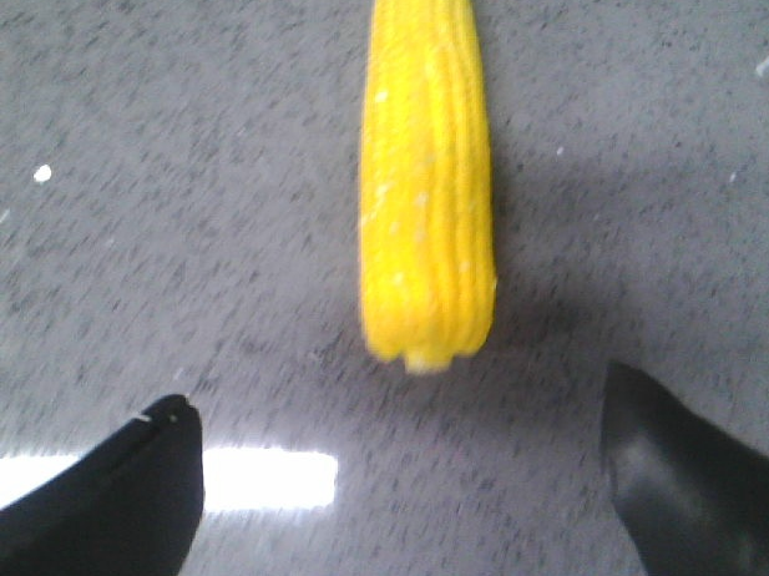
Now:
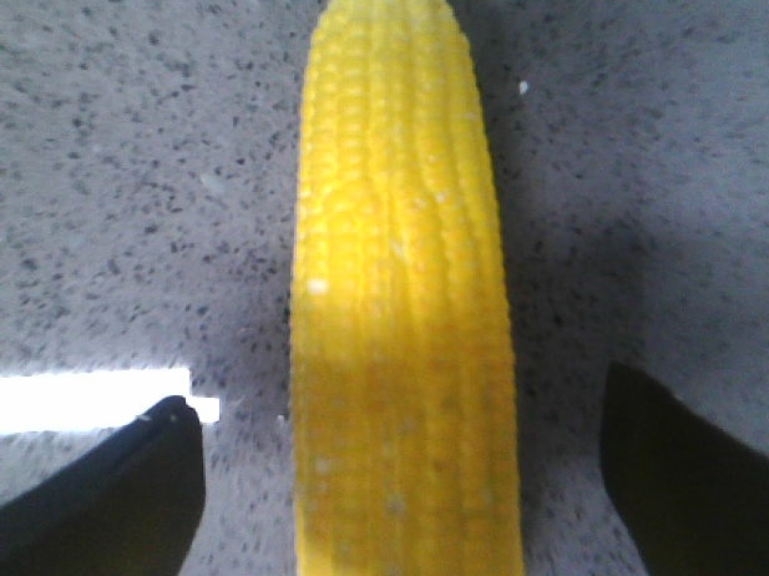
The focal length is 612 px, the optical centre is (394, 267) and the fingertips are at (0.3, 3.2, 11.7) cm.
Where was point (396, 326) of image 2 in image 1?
[422, 119]
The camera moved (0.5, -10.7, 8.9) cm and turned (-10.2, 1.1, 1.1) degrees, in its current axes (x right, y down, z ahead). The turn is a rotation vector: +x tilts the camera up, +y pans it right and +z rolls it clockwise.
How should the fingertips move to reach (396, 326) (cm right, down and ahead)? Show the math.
Match in image 1: (422, 119)
Lens distortion: small
With the camera's turn undone = (422, 119) rotated by (10.2, -1.1, -1.1) degrees = (407, -3)
Shift in y = -3 − 326 = -329 px
Pixels from centre = -3 − 267 = -270 px
Depth = (focal length × move down − pixels from centre × move ahead) ÷ shift = (612 × (-10.7) − (-270) × 8.9) ÷ (-329) = (-6548.4 − (-2403)) ÷ (-329) = -4145.4 ÷ (-329) = 12.6 cm
Right of the camera = (x − centre x) × depth ÷ focal length = (396 − 394) × 12.6 ÷ 612 = 0.0 cm
Down from the camera = (y − centre y) × depth ÷ focal length = (326 − 267) × 12.6 ÷ 612 = 1.2 cm
Offset = (right, down, depth) − fingertips = (0.0, 1.2, 12.6) − (0.3, 3.2, 11.7) = (-0.3, -2.0, 0.9) cm
Between the fingers? no
